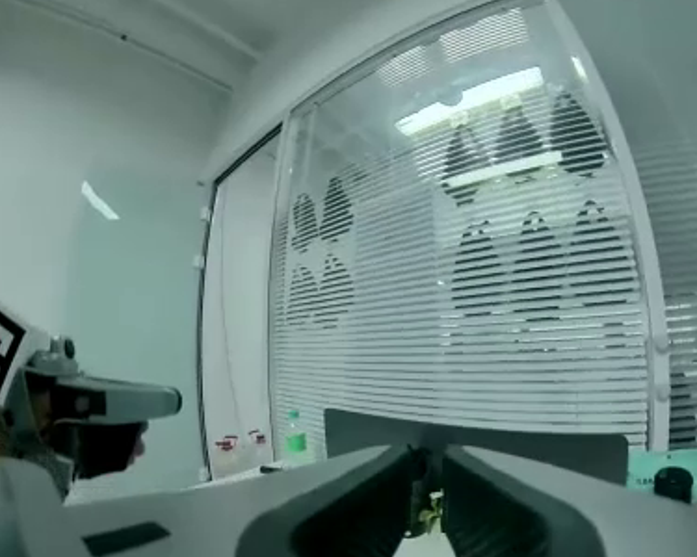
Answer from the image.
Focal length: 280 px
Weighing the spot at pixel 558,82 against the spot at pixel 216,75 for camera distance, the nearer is the spot at pixel 558,82.
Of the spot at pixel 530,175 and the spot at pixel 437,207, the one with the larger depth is the spot at pixel 437,207.
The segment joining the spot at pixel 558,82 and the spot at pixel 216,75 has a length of 2473 millimetres.
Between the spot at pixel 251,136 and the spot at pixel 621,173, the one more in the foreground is the spot at pixel 621,173.
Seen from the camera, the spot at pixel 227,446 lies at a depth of 1604 millimetres.
